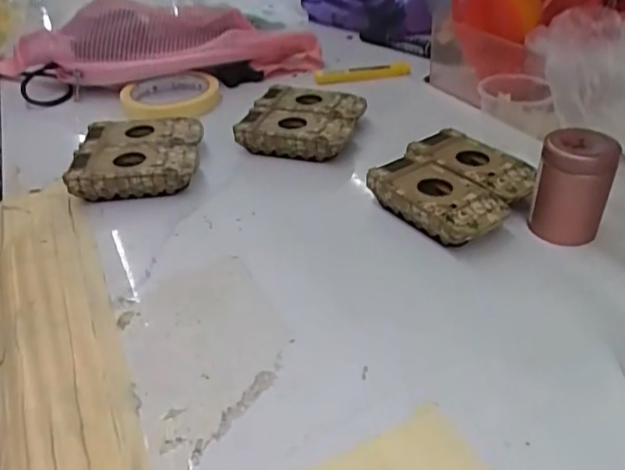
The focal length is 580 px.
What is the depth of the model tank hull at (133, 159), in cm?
47.6
